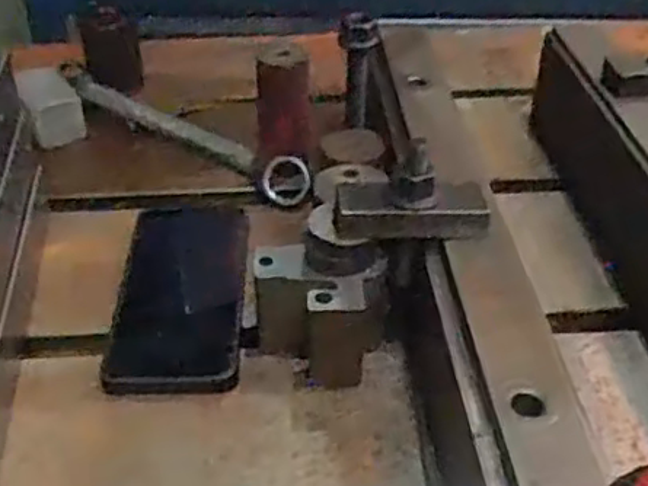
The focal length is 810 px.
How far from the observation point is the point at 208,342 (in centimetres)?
48.5

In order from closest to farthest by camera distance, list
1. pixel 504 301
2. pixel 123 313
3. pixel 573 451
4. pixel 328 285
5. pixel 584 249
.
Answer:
pixel 573 451 < pixel 504 301 < pixel 328 285 < pixel 123 313 < pixel 584 249

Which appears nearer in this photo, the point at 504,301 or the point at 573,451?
the point at 573,451

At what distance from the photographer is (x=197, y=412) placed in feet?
1.475

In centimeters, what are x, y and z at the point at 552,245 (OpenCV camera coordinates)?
(15.7, 0.1, 56.4)

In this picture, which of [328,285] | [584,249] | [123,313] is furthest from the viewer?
[584,249]

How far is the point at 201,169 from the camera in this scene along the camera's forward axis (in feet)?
2.123

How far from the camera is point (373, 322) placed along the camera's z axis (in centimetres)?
46.1

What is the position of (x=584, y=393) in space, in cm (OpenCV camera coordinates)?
(14.7, 8.5, 46.5)

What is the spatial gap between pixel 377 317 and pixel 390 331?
3.4cm

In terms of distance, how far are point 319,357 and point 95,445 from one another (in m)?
0.131

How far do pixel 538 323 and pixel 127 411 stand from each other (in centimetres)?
22.7

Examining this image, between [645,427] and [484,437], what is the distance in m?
0.136

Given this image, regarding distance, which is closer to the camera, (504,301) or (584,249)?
(504,301)

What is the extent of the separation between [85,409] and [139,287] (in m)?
0.095

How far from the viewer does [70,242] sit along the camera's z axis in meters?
0.559

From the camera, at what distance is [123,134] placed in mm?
686

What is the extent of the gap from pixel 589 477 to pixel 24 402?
301 millimetres

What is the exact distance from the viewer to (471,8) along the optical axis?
121.3 cm

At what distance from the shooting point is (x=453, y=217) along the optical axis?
0.438m

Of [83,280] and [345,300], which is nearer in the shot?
[345,300]

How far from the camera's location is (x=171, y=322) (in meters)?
0.494

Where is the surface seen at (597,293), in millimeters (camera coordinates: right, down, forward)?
(176, 32, 529)
